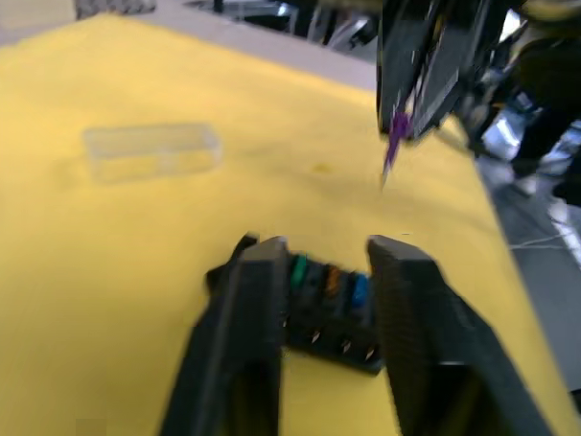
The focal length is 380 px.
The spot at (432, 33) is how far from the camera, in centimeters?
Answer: 10.4 centimetres
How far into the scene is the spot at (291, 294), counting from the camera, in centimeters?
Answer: 18.4 centimetres
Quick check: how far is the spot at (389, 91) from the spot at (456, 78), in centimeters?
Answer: 1.8 centimetres
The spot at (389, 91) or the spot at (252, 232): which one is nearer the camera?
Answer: the spot at (389, 91)
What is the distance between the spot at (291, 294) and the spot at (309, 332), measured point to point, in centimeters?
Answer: 2.1 centimetres
